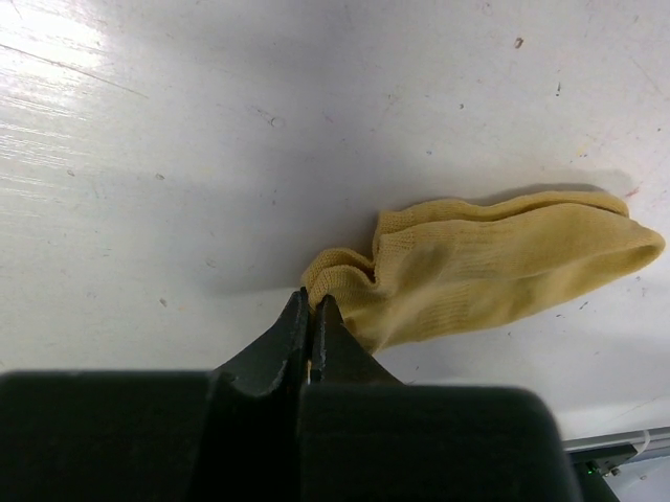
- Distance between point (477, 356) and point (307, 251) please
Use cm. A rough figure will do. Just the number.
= 14
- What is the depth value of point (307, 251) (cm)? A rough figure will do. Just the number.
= 15
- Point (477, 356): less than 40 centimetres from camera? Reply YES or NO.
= YES
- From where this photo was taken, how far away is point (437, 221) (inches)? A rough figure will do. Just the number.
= 6
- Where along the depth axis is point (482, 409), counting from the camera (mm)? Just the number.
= 33
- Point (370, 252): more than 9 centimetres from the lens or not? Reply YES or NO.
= YES
